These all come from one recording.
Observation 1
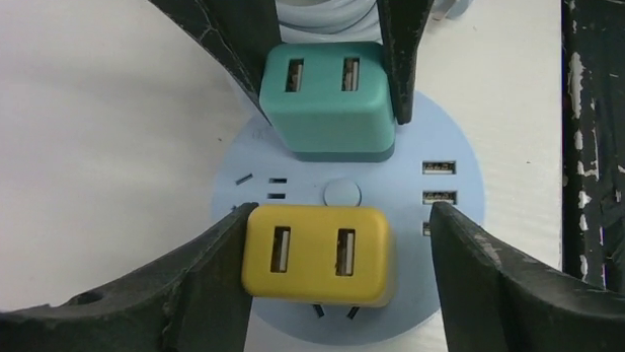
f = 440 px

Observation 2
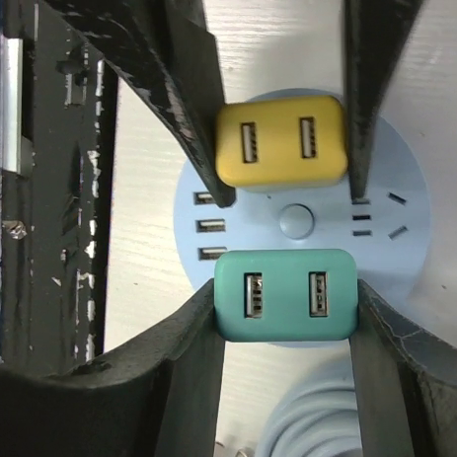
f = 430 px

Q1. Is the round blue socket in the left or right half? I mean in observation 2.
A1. right

